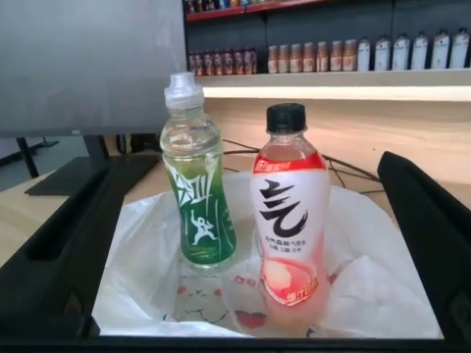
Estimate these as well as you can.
(1) Measured from the camera, what are the coordinates of the green label along x right, y down, z forward? Please use m.
Solution: (-0.029, 0.061, 0.369)
(2) What translation vector, in m, points from the camera to the green-labelled bottle? Axes: x right, y down, z forward.
Solution: (-0.042, -0.031, 0.324)
